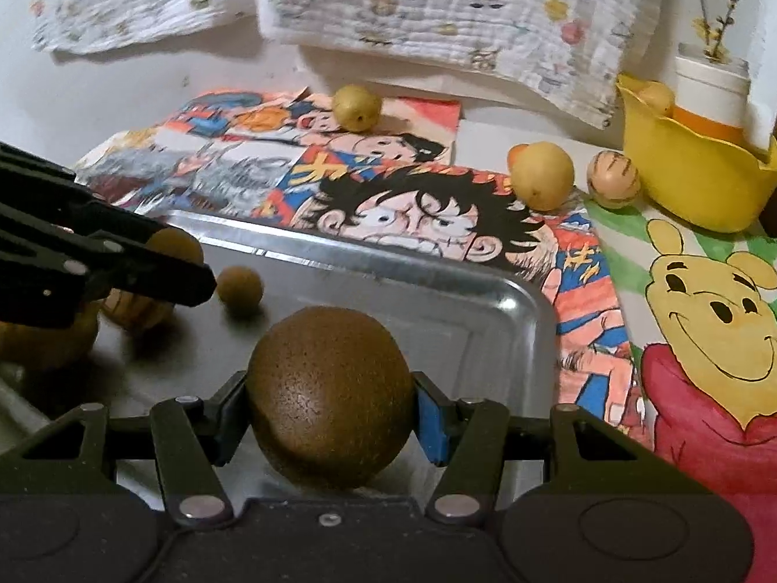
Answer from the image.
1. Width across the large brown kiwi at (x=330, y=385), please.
around 4.6 cm
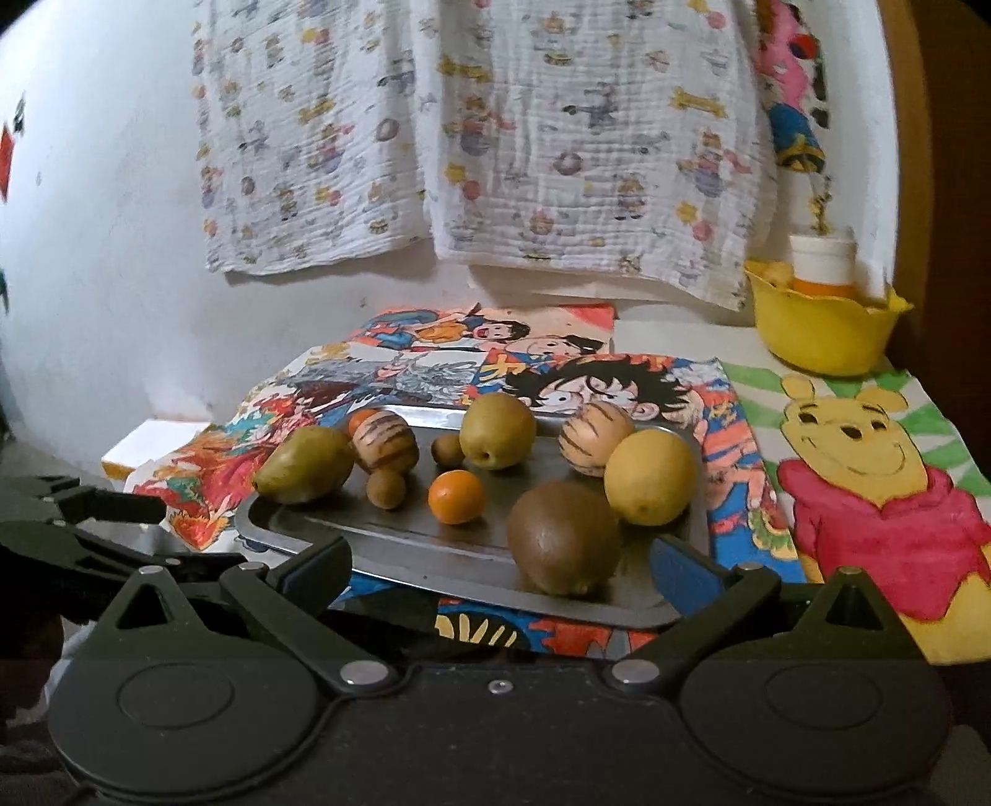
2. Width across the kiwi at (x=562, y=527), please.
around 5.7 cm
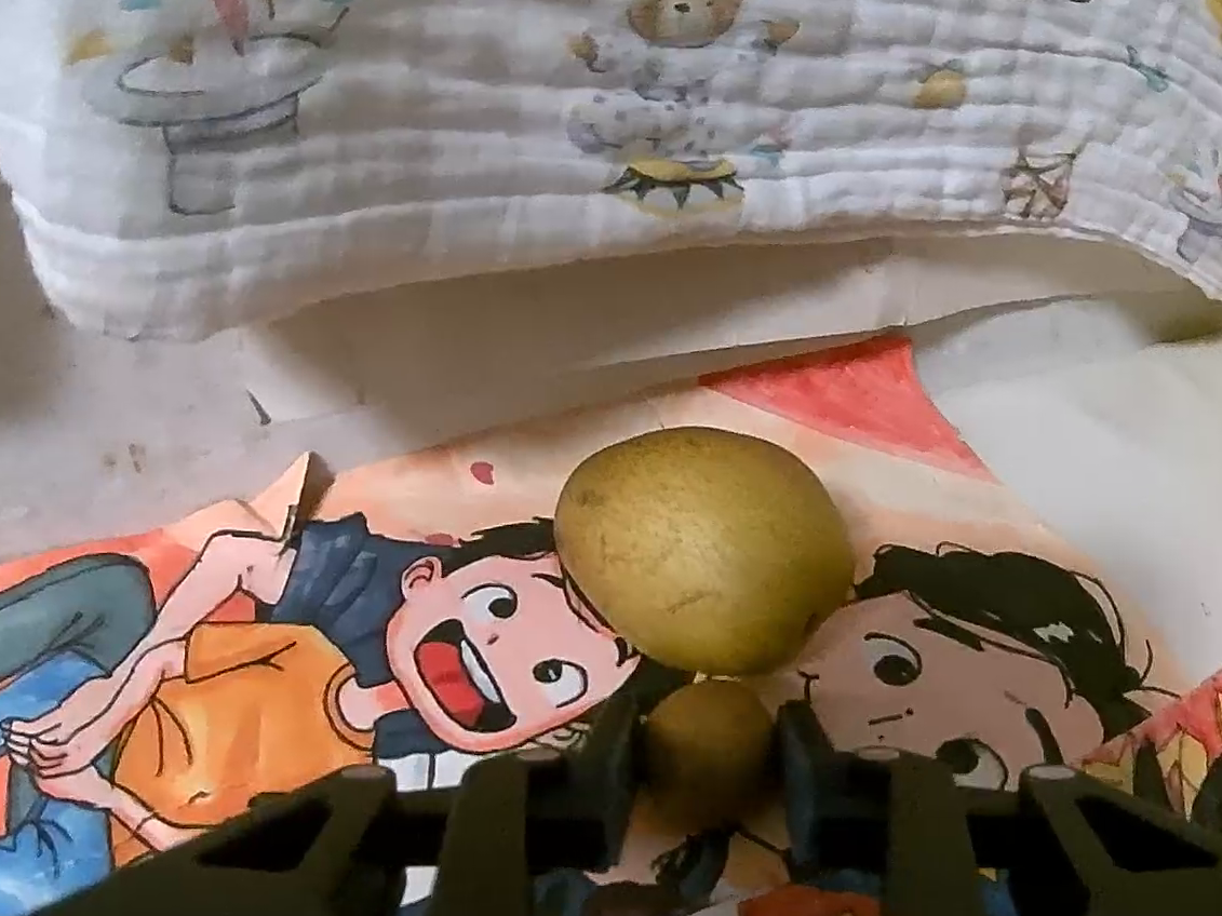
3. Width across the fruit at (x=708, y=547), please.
around 6.0 cm
